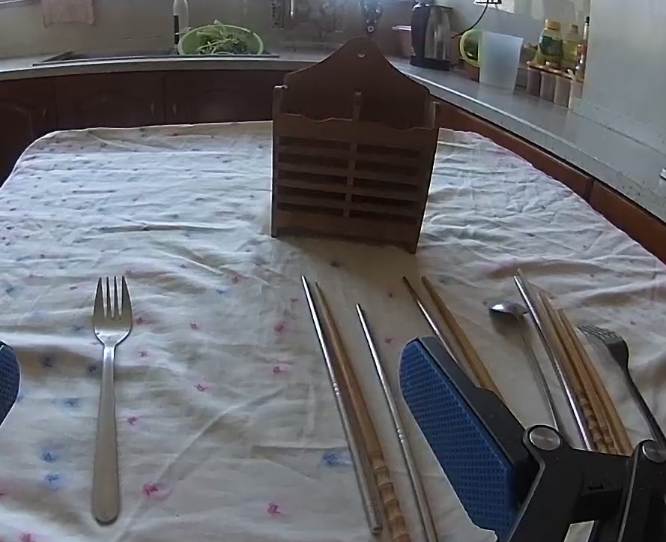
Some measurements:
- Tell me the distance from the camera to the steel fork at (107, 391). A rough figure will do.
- Somewhere near 23cm.
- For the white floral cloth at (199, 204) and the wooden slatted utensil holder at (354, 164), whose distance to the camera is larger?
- The white floral cloth is deeper.
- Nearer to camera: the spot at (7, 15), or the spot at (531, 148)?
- The closer one is the spot at (531, 148).
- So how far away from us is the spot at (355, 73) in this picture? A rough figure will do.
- Roughly 41cm from the viewpoint.
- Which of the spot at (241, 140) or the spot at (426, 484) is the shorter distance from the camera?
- The spot at (426, 484) is closest.
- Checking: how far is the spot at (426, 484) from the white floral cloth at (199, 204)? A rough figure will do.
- Around 36cm, point to point.
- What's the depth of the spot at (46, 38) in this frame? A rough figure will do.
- 144cm from the camera.
